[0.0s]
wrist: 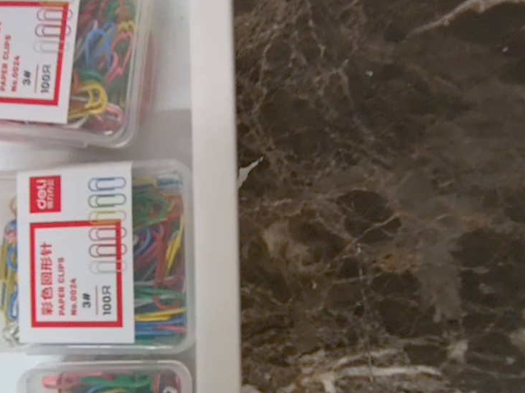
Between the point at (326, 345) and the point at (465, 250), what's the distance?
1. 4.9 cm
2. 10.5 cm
1. 4.9 cm
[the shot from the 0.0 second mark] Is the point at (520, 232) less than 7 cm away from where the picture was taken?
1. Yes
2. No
2. No
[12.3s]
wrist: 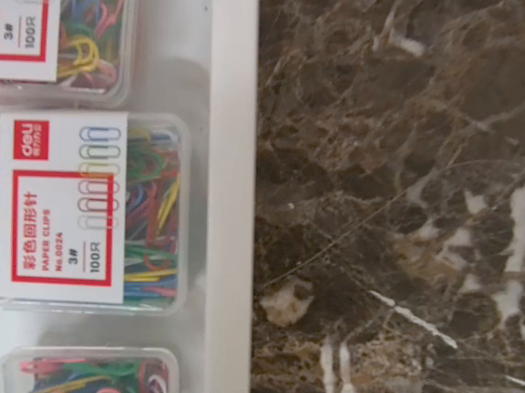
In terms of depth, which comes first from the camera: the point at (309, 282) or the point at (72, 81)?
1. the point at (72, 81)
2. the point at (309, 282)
1. the point at (72, 81)
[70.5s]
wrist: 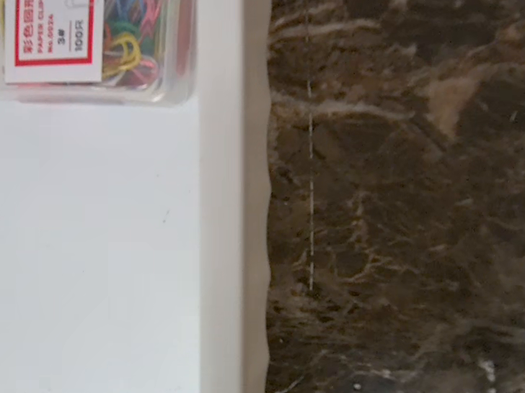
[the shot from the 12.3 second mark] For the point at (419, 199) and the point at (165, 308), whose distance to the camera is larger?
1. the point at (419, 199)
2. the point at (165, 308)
1. the point at (419, 199)
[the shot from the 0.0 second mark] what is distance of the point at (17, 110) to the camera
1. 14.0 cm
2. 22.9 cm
1. 14.0 cm
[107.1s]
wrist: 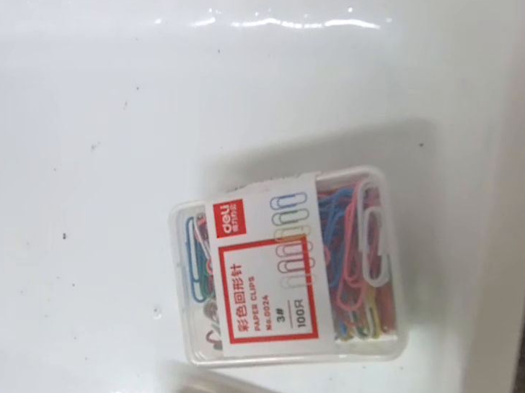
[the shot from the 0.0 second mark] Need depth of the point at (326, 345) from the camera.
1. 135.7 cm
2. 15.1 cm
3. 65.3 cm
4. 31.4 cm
2. 15.1 cm
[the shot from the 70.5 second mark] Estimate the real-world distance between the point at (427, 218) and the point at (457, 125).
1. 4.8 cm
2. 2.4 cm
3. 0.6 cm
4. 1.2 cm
2. 2.4 cm
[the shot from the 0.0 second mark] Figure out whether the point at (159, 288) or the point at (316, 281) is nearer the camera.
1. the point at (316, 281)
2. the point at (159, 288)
2. the point at (159, 288)
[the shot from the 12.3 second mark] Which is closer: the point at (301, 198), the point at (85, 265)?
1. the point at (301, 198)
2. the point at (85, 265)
2. the point at (85, 265)
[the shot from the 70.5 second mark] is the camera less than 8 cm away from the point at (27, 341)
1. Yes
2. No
2. No
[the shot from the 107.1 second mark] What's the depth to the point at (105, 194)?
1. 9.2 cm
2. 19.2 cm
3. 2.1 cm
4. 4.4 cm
2. 19.2 cm
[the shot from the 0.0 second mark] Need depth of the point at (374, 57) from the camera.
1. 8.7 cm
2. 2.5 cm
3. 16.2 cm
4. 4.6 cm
3. 16.2 cm
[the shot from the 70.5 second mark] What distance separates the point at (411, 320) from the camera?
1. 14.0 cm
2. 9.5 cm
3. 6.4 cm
1. 14.0 cm
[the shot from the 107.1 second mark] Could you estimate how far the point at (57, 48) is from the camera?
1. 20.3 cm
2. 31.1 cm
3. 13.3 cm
1. 20.3 cm
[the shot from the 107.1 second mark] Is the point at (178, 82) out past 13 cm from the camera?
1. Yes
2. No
1. Yes
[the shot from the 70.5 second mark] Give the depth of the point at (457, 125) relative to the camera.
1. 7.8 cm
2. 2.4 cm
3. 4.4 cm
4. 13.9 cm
4. 13.9 cm
